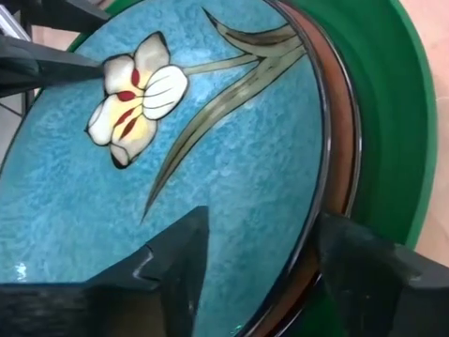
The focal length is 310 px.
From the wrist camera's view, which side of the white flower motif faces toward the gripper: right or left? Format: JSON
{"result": "right"}
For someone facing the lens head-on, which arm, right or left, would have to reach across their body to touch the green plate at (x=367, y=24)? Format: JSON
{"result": "right"}
